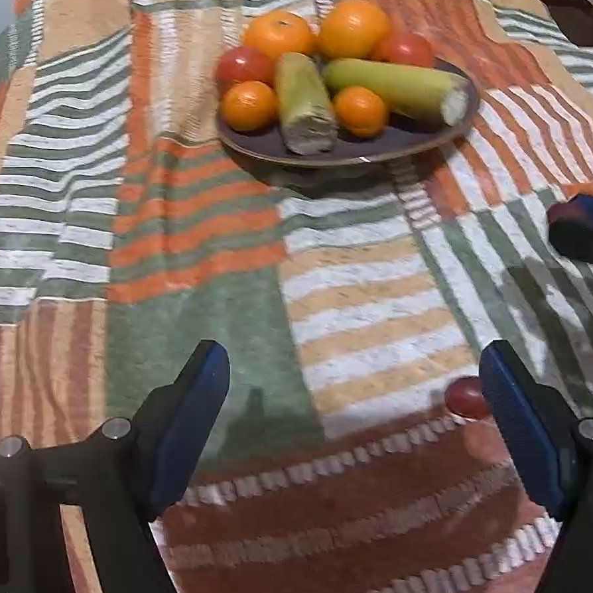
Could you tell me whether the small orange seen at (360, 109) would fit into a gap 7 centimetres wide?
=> yes
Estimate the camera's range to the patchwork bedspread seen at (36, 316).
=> approximately 18 centimetres
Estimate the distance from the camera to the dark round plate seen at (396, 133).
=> approximately 27 centimetres
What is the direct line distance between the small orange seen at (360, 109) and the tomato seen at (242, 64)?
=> approximately 10 centimetres
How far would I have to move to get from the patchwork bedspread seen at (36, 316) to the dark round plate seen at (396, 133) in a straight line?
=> approximately 25 centimetres
